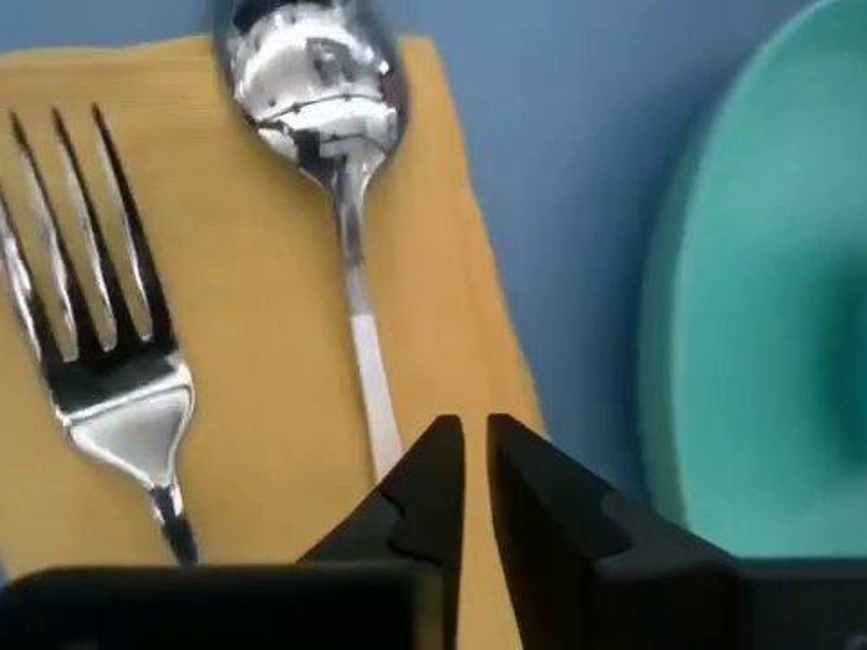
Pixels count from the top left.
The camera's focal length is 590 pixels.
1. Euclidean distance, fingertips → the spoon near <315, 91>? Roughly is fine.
Roughly 83 millimetres.
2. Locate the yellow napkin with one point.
<248, 309>
